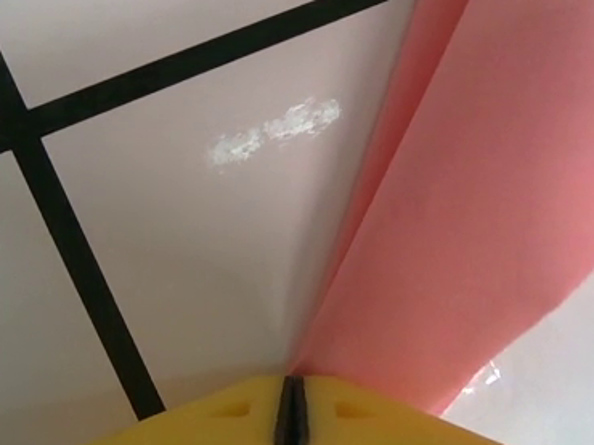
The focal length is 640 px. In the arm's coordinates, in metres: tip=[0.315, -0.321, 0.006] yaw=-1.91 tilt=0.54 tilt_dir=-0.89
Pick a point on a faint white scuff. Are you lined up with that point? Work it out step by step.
Faint white scuff: at (309, 118)
Spot straight below the gripper: (289, 402)
Offset right in the picture ≈ 0.003 m
Offset up in the picture ≈ 0.042 m
Picture right, in the arm's axes = (cos(yaw), sin(yaw)) = (cos(-1.91), sin(-1.91)) = (-0.333, -0.943)
Picture up, in the arm's axes = (-sin(yaw), cos(yaw)) = (0.943, -0.333)
Move = offset right × picture right + offset up × picture up = 0.003 × (-0.333, -0.943) + 0.042 × (0.943, -0.333) = (0.039, -0.017) m
Goal = tip + move = (0.315, -0.321) + (0.039, -0.017) = (0.354, -0.338) m
Length of the move = √(0.039² + (-0.017)²) = 0.043 m
Lined up (within 0.02 m)? 0.043 ≥ 0.02, so no
